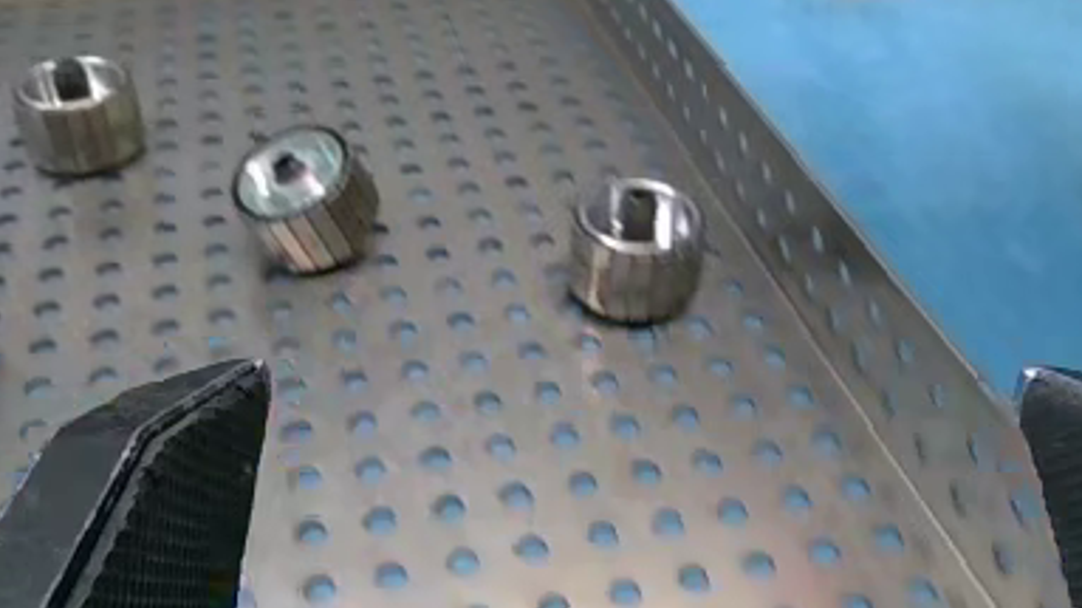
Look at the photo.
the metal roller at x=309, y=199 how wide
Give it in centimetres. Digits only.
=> 3.1
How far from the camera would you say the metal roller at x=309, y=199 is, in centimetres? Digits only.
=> 28.1
